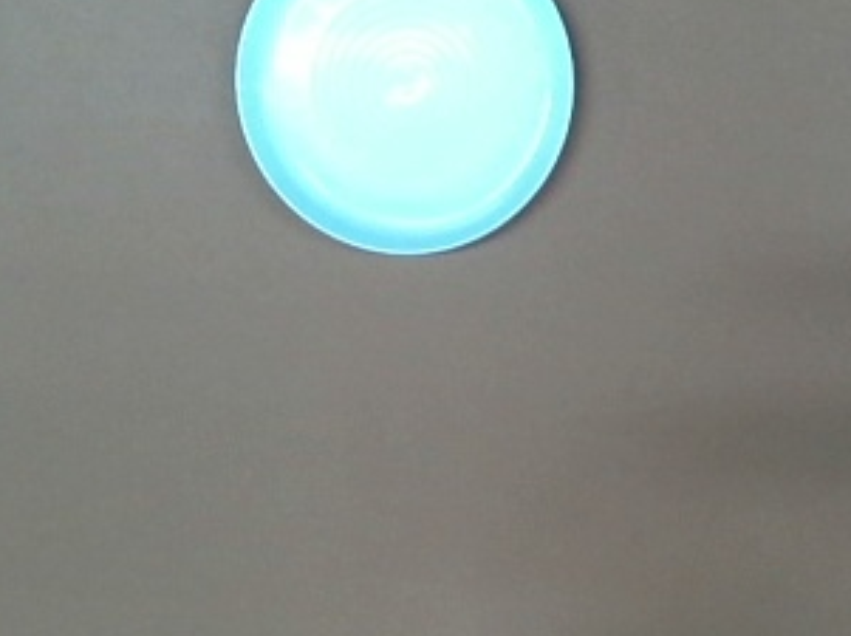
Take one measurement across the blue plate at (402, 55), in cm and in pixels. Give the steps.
True span ≈ 18.3 cm
Edges: (236, 81), (572, 81)
Span in the image = 572 − 236 = 336 px
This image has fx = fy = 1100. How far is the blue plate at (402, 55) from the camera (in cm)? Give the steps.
Distance from the camera = focal length × true span / span in the image = 1100 × 18.3 / 336 = 59.9 cm
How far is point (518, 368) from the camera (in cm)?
63.7
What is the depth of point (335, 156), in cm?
61.3
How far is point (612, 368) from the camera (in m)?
0.636
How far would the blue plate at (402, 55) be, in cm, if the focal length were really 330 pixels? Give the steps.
Distance from the camera = focal length × true span / span in the image = 330 × 18.3 / 336 = 18.0 cm
